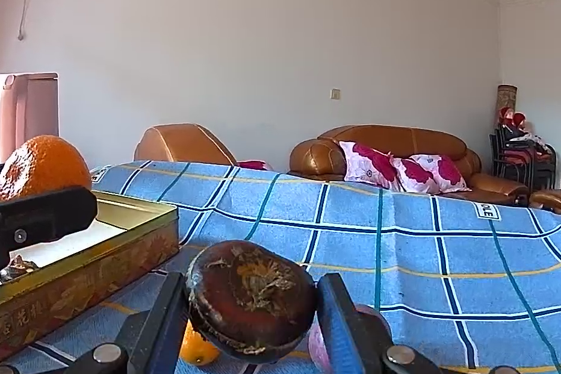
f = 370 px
Along the viewing direction, how far away is the table at (517, 315)? Roughly is fine. Say it as you would aloud.
Answer:
ten inches
Now determine: the tin at (102, 279) or the dark brown round fruit at (251, 301), which is farther from the camera?
Answer:
the tin
